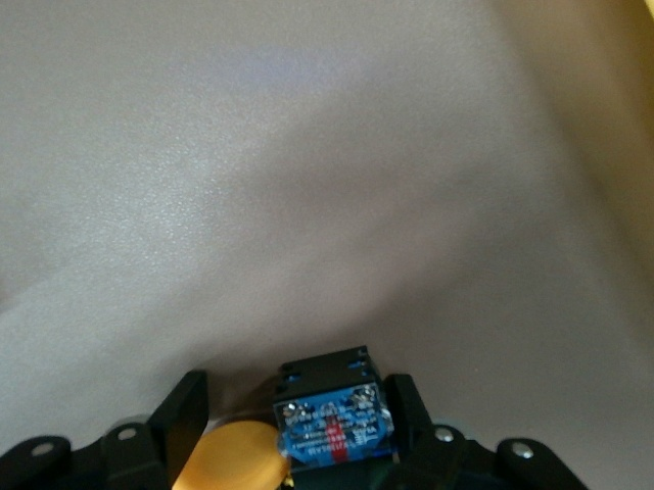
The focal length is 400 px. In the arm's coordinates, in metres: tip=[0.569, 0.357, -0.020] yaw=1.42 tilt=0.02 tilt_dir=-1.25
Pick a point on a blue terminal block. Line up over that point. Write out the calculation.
Blue terminal block: at (332, 419)
Going straight down, the gripper lands at: (303, 390)
Offset right in the picture ≈ 0.012 m
Offset up in the picture ≈ 0.011 m (as if seen from straight overhead; perspective puts the point's pixel below the landing spot)
Picture right, in the arm's axes = (cos(yaw), sin(yaw)) = (cos(1.42), sin(1.42)) = (0.150, 0.989)
Picture up, in the arm's axes = (-sin(yaw), cos(yaw)) = (-0.989, 0.150)
Move = offset right * picture right + offset up * picture up = 0.012 * (0.150, 0.989) + 0.011 * (-0.989, 0.150) = (-0.009, 0.014) m
Goal = tip + move = (0.569, 0.357) + (-0.009, 0.014) = (0.560, 0.371) m
Distance to move = sqrt((-0.009)^2 + 0.014^2) = 0.017 m
Lined up already (within 0.02 m)? 0.017 < 0.02, so yes
